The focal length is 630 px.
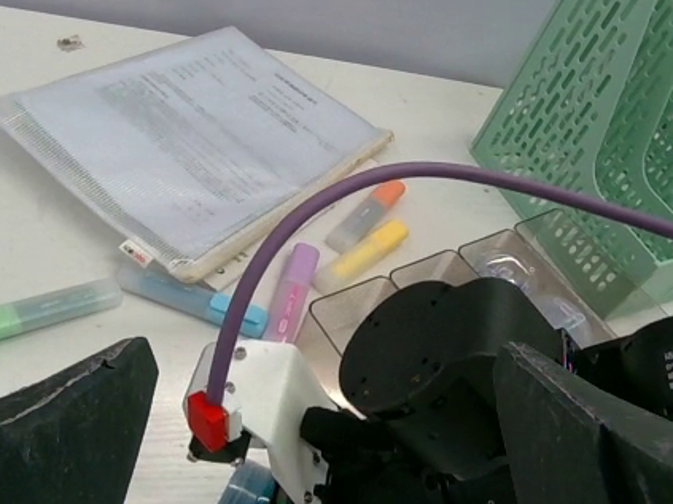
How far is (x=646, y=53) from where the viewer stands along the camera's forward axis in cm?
59.6

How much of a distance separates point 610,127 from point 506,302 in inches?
20.07

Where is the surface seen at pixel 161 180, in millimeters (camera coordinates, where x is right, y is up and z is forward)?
(-148, 60, 535)

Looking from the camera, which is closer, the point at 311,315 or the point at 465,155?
the point at 311,315

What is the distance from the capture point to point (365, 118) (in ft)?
2.38

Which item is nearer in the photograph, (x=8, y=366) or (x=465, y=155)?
(x=8, y=366)

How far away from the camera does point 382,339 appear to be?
9.03 inches

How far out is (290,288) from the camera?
1.667ft

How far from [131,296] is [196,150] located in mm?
165

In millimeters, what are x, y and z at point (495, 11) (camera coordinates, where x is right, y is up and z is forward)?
(202, 305, 804)

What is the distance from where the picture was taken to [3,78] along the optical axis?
0.59 meters

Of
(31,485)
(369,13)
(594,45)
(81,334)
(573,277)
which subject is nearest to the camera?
(31,485)

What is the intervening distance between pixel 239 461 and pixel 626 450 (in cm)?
21.2

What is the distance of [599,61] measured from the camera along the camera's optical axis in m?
0.59

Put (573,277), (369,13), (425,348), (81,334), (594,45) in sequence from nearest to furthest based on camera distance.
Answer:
(425,348) → (81,334) → (594,45) → (573,277) → (369,13)

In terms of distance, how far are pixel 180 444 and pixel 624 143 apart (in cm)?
51.9

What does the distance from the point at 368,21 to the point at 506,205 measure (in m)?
0.29

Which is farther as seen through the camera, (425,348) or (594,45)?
(594,45)

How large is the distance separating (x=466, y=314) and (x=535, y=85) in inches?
20.40

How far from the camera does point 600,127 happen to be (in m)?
0.59

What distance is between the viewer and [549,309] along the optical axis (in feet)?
1.72

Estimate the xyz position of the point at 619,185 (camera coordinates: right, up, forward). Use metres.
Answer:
(0.297, 0.070, 0.653)

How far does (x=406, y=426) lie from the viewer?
0.697 feet
